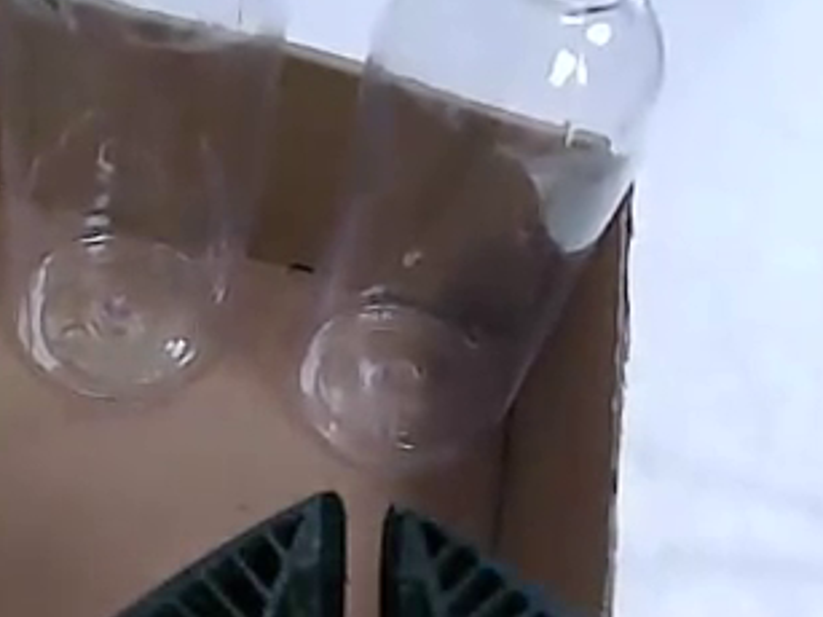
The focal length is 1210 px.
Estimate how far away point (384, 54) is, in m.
0.173
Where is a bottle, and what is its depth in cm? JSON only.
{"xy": [510, 84], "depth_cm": 16.3}
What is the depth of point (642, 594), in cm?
23.9
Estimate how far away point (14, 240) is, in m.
0.212
